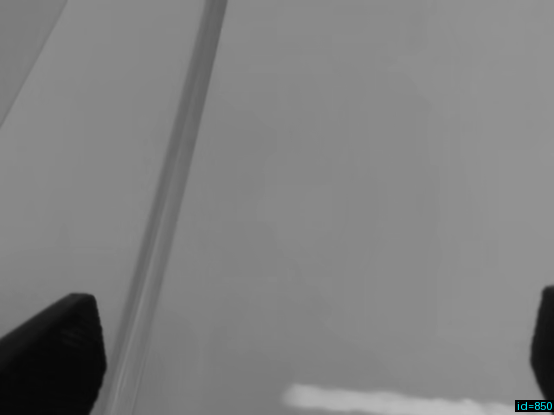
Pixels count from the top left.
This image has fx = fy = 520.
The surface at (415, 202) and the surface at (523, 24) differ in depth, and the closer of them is the surface at (415, 202).
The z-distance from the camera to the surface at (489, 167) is 434 millimeters.
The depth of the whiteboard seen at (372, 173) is 439 millimeters.
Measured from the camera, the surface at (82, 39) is 538 millimeters away.
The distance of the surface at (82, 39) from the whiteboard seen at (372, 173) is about 328 millimeters.
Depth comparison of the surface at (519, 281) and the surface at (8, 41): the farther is the surface at (8, 41).
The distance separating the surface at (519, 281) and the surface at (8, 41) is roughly 530 millimeters.
